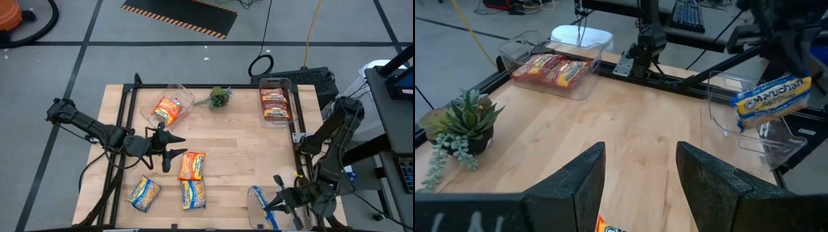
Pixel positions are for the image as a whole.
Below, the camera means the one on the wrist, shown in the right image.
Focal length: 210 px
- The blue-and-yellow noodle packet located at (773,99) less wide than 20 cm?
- yes
